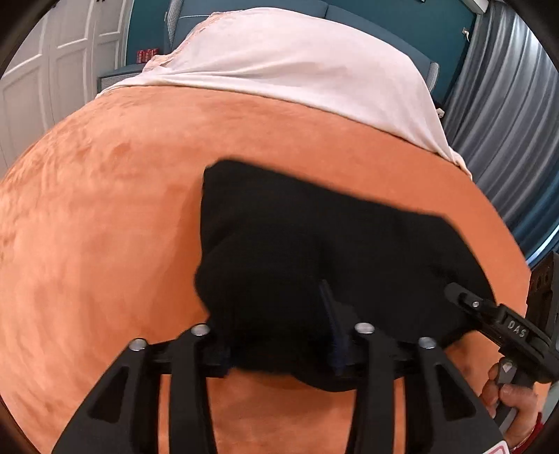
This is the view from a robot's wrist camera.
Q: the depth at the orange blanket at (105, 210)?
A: 170 millimetres
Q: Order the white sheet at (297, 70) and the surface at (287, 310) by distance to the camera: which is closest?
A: The surface at (287, 310)
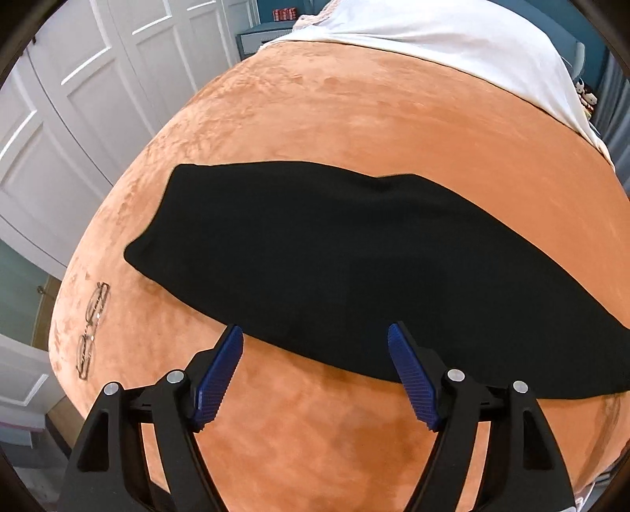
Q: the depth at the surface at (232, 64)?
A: 1204 millimetres
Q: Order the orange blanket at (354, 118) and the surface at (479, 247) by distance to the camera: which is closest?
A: The surface at (479, 247)
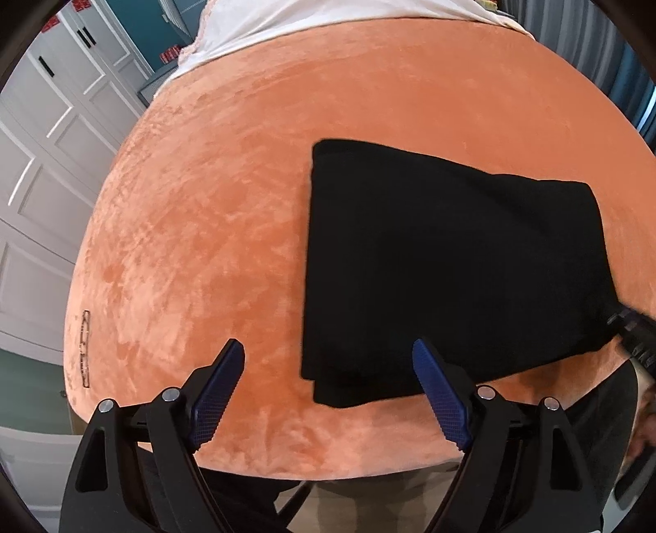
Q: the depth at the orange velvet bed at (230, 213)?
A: 292 millimetres
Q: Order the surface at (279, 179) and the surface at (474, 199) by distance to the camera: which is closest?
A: The surface at (474, 199)
